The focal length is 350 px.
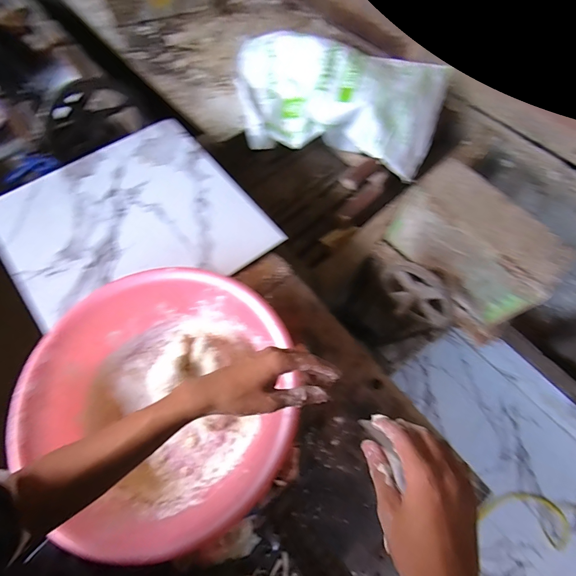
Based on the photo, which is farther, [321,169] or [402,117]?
[321,169]

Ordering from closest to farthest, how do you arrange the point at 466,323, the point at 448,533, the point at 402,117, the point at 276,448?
the point at 448,533 < the point at 276,448 < the point at 466,323 < the point at 402,117

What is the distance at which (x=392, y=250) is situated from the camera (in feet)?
3.315

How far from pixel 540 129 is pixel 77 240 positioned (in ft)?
5.163

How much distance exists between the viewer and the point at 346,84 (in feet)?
3.598

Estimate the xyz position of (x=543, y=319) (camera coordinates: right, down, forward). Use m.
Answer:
(1.219, 0.152, 1.678)

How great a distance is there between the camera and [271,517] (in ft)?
1.155

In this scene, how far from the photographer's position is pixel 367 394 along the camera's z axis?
2.141 ft

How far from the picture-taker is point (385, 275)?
0.938 m

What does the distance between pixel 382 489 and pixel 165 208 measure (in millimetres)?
724

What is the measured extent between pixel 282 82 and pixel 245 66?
0.167 meters

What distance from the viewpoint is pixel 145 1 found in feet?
4.830

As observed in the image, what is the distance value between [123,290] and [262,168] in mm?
900

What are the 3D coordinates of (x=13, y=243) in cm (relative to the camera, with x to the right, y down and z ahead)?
(-60.3, -9.7, 77.1)

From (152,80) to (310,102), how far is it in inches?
26.56

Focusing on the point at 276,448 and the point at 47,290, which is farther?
the point at 47,290

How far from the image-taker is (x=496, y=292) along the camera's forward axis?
82.1 centimetres

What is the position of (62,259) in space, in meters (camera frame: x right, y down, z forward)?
(-0.485, -0.061, 0.754)

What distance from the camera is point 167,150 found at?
0.909m

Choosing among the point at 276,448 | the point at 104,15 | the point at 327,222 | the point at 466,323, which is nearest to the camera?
the point at 276,448

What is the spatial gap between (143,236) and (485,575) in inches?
63.09

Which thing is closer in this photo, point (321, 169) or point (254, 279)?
point (254, 279)

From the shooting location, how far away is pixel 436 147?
135.9 centimetres
